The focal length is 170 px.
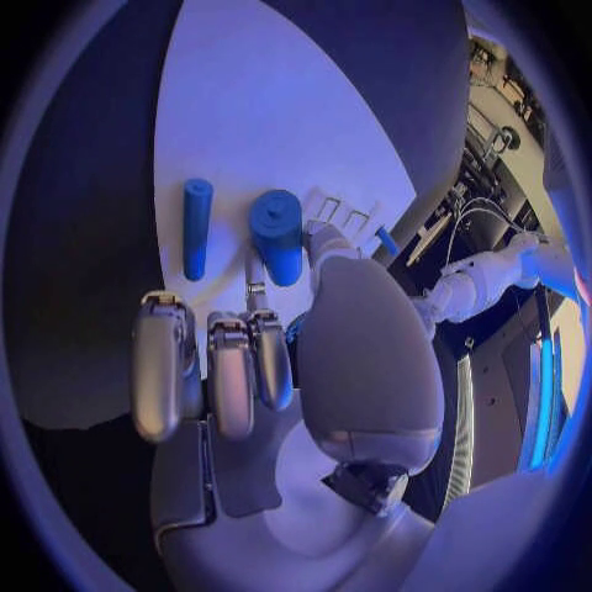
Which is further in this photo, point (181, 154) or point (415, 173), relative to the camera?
point (415, 173)

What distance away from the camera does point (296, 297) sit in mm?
260

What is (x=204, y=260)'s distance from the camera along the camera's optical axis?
0.093m

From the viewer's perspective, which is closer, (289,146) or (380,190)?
(289,146)

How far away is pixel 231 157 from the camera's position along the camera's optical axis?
0.073m

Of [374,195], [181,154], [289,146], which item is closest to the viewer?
[181,154]

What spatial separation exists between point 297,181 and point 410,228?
0.474 m

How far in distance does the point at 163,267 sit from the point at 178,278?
0.015 m

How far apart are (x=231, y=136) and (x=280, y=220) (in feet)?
0.169

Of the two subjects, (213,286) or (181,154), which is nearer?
(181,154)

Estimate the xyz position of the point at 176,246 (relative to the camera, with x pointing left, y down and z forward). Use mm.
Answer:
(72, -25, 88)

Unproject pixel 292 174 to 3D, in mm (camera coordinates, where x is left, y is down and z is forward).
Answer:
(-1, -67, 103)

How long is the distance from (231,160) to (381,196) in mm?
196

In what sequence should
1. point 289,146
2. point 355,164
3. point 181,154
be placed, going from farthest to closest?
point 355,164 → point 289,146 → point 181,154

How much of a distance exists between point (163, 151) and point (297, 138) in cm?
7.6

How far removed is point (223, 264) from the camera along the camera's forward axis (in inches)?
4.88

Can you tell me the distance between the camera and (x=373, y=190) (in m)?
0.167

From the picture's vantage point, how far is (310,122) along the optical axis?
80 millimetres

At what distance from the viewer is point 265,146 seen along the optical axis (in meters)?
0.079

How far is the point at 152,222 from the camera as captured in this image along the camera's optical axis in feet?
0.227

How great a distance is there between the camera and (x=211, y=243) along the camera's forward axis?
104 mm

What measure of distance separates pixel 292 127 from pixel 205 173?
0.054 m

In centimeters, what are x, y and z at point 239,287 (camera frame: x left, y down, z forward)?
(5.1, -0.5, 15.7)
